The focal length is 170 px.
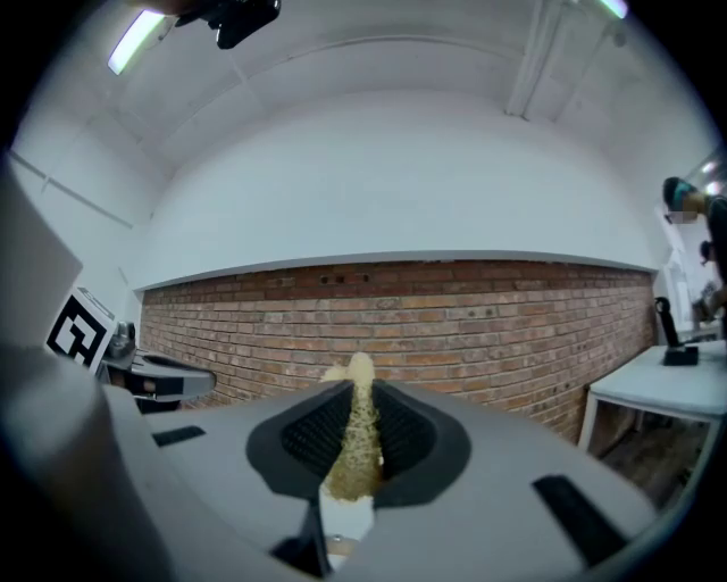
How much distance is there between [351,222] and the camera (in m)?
0.664

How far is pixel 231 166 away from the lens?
3.056 feet

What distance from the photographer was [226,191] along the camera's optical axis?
2.823 ft

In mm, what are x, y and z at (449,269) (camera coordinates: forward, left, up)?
(708, -371, 104)

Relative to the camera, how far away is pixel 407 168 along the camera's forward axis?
694mm

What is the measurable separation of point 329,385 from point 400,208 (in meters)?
0.704

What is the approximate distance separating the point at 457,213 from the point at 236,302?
1165 millimetres

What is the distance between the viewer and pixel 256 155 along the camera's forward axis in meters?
0.900

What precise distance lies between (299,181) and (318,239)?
1.313 ft

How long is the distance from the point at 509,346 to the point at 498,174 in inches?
32.91

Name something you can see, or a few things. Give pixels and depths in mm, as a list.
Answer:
- sponge (356, 423): 98 mm

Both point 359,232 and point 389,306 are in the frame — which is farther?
point 389,306

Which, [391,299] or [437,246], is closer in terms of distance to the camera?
[437,246]

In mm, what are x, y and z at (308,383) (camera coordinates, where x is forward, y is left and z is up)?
(677, 246, -392)

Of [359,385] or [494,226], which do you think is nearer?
[359,385]

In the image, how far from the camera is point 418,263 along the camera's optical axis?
2.404 ft

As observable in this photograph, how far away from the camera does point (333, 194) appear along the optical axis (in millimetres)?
708

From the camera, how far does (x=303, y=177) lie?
0.762 metres
